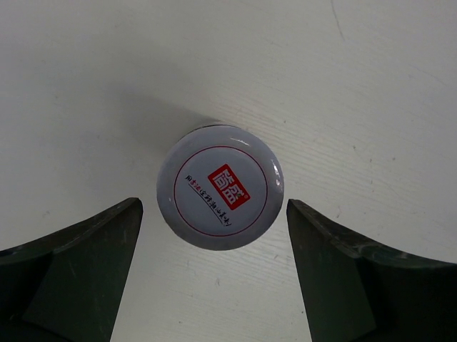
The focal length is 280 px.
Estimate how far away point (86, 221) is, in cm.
10.7
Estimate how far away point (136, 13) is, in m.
0.204
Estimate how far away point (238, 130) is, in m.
0.133
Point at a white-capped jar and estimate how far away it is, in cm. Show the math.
Pixel: (221, 182)
Edges: (192, 244), (248, 132)
Apparent size = sqrt((248 - 192)^2 + (244 - 132)^2) = 125 px
Actual size ≈ 6.1 cm
Depth = focal length * actual size / apparent size = 280 * 6.1 / 125 = 13.7 cm
